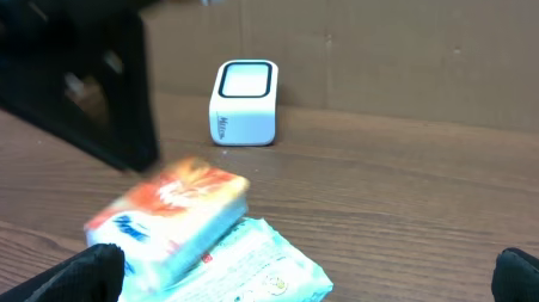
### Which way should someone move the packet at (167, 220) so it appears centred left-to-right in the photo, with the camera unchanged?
right

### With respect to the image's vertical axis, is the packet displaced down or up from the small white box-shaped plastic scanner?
down

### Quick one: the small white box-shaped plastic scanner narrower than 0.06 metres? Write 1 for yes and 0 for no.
0

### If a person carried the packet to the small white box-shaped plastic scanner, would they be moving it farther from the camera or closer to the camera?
farther

